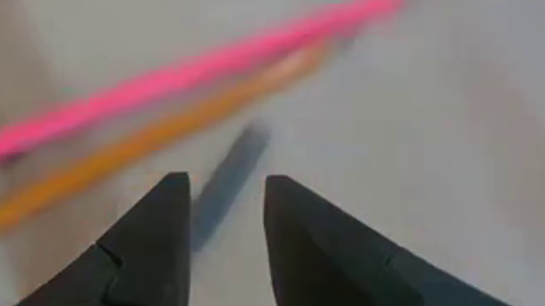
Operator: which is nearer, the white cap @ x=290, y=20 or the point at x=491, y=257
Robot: I can't see the white cap here.
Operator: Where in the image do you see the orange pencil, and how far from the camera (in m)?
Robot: x=77, y=180, 0.17 m
